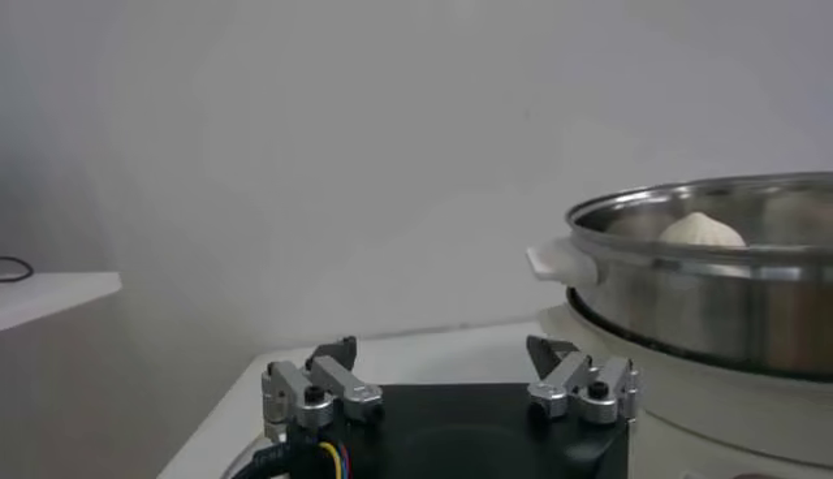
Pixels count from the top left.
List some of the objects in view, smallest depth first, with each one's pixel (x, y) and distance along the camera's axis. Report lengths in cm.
- stainless steel steamer pot: [765, 306], 22.4 cm
- white electric cooker: [720, 290], 23.6 cm
- white steamed bun: [695, 228], 39.4 cm
- white shelf: [42, 294], 41.5 cm

